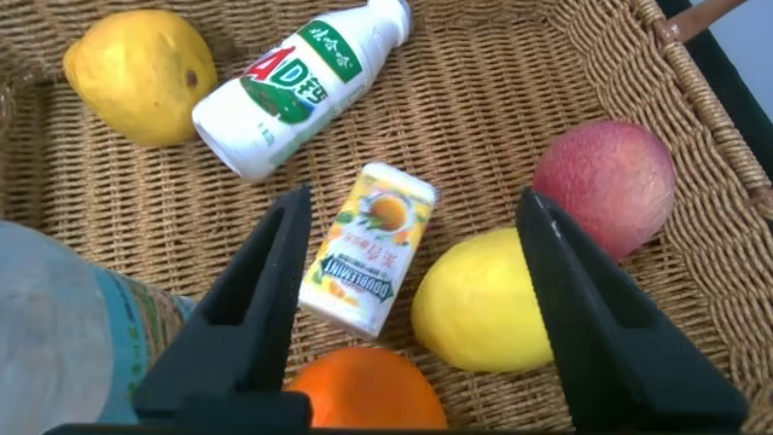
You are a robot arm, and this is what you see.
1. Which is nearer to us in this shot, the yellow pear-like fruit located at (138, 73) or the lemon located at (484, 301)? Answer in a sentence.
From the camera's viewpoint, the closer of the yellow pear-like fruit located at (138, 73) and the lemon located at (484, 301) is the lemon.
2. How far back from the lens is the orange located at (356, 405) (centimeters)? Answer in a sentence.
The estimated depth of the orange located at (356, 405) from the camera is 13.6 cm.
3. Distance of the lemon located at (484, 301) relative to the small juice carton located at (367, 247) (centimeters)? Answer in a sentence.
The actual distance between the small juice carton located at (367, 247) and the lemon located at (484, 301) is close to 5.8 cm.
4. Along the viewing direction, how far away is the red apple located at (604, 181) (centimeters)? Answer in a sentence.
The range from the camera to the red apple located at (604, 181) is 18.3 cm.
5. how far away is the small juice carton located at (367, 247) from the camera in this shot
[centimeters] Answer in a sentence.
The camera sees the small juice carton located at (367, 247) at a depth of 18.4 cm.
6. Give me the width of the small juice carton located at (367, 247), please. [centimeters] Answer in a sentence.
The width of the small juice carton located at (367, 247) is 4.0 cm.
